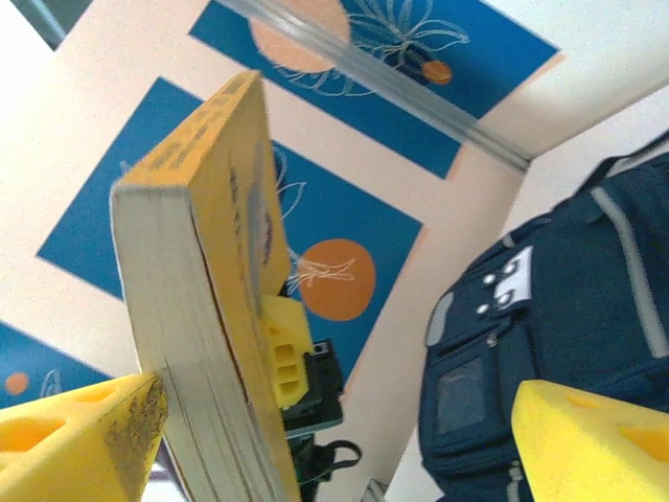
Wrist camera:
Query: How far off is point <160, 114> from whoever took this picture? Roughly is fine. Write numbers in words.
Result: Eighty centimetres.
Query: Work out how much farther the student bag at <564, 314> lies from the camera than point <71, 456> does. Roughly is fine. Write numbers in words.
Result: Thirty-two centimetres.
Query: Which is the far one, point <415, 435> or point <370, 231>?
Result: Point <370, 231>.
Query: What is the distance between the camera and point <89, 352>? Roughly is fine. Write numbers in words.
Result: Seventy-two centimetres.
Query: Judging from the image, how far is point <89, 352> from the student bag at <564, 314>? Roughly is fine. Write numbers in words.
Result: Seventy-four centimetres.
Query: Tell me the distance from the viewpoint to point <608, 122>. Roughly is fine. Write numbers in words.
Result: Sixty-four centimetres.
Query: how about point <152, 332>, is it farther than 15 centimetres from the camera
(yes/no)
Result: No.
